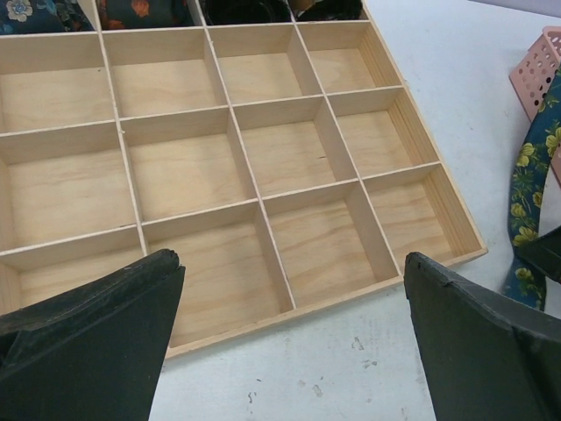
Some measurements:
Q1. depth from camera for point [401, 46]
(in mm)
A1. Approximately 560 mm.

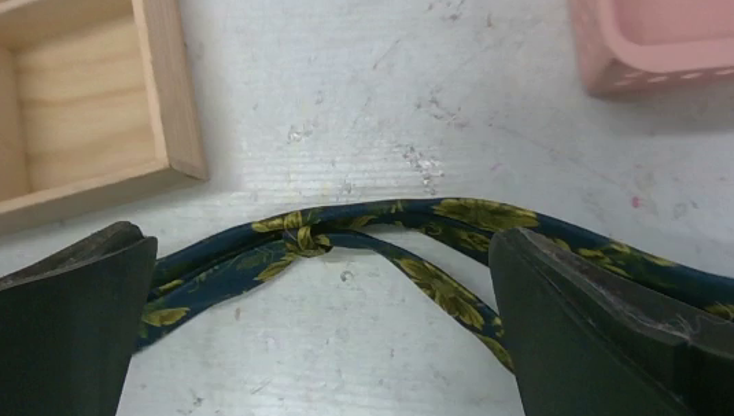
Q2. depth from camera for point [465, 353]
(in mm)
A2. Approximately 306 mm.

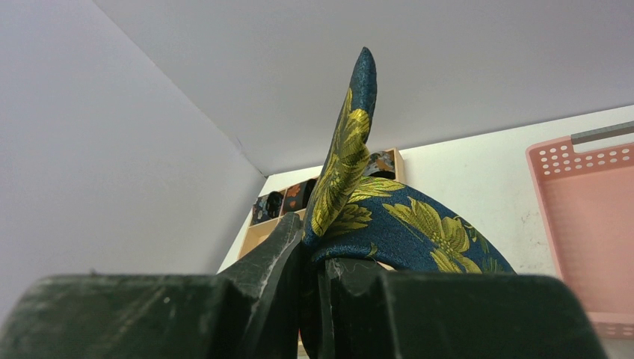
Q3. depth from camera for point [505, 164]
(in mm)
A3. Approximately 645 mm.

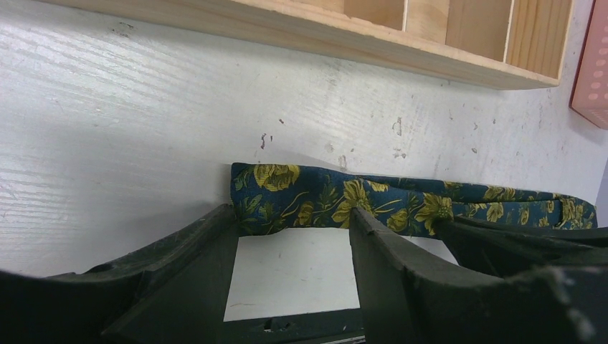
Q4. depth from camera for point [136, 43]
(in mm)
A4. Approximately 134 mm.

